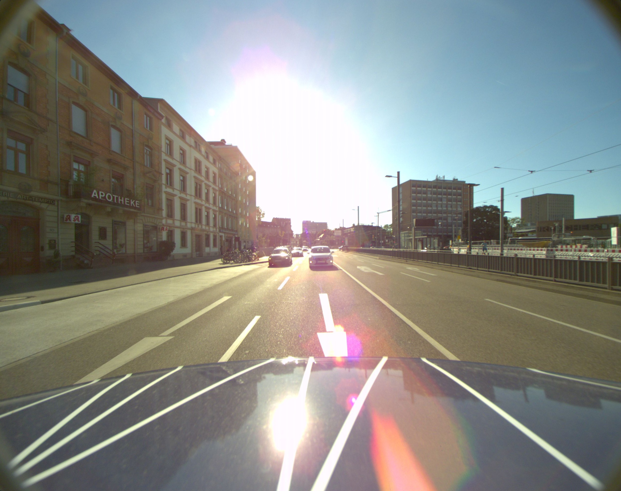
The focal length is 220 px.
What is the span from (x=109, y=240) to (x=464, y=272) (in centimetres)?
2473

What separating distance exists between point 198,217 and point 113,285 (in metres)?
23.0

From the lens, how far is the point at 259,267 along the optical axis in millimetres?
17290

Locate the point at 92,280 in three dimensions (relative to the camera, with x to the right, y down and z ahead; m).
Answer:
(-10.79, 1.62, 10.72)

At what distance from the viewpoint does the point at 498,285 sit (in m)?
8.98

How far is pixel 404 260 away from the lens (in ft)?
67.1

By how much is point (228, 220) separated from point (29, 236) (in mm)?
28865

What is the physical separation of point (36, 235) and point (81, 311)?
12.4 m

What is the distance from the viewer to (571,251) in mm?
19131

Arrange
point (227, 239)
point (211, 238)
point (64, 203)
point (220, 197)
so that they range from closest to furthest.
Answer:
point (64, 203), point (211, 238), point (220, 197), point (227, 239)

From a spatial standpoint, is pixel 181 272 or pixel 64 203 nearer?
pixel 181 272

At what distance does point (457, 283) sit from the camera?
9.30 m

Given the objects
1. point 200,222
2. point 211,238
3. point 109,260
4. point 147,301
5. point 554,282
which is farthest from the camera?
point 211,238

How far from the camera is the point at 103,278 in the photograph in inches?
445

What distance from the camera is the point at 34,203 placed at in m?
12.3

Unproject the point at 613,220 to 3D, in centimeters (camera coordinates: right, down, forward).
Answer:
(7016, -644, 5072)

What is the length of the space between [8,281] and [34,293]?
5.42 meters

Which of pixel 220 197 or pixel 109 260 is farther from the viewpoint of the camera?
pixel 220 197

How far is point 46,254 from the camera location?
12940 millimetres

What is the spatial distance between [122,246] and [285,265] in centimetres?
1387

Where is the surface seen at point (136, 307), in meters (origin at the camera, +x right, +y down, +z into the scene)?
(-5.01, 1.71, 6.23)

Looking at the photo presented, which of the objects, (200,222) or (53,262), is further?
(200,222)

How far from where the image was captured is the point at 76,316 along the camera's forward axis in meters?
5.36
